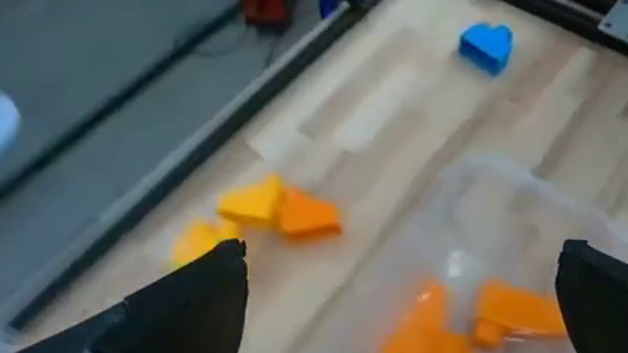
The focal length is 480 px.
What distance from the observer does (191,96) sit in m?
1.83

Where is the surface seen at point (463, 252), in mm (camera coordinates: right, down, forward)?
(158, 80, 496)

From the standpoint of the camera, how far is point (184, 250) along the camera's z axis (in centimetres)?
51.9

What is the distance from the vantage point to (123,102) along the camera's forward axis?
1.86m

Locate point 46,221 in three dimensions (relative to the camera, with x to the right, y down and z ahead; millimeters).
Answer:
(-858, 145, 1646)

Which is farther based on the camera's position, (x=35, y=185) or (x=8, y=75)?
(x=8, y=75)

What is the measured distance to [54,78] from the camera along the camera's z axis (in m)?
1.99

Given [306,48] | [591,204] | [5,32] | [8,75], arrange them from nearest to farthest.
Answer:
[591,204] < [306,48] < [8,75] < [5,32]

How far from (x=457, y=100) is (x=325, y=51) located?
19.6 centimetres

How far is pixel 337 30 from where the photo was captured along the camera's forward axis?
0.68 m

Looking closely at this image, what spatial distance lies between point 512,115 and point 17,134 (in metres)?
1.85

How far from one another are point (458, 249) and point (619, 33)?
36.1 cm

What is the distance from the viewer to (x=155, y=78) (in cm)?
190.1

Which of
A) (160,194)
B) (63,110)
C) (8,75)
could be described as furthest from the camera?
(8,75)

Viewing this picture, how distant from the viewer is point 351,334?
476mm

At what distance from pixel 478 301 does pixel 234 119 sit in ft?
1.20

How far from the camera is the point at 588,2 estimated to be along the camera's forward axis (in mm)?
630

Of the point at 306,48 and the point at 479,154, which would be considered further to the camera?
the point at 306,48

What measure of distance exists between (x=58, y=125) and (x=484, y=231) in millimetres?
1768

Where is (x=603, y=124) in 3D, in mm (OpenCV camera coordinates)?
(345, -62, 543)

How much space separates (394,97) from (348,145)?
9.2cm

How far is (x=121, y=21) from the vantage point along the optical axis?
82.68 inches

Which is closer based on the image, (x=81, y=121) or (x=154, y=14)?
(x=81, y=121)
